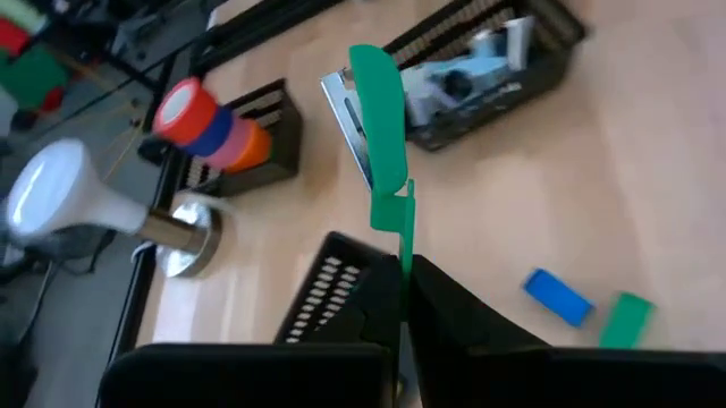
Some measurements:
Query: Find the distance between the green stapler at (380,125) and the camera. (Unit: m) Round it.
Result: Estimated at 0.11 m.
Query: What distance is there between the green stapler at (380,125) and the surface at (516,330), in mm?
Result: Around 71 mm, point to point.
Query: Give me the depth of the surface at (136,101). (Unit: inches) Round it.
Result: I'd say 121 in.
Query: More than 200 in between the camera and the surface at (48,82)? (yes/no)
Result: No
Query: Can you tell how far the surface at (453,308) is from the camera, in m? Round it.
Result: 0.07 m or so.
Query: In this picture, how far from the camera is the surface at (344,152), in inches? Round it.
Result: Depth: 16 in.
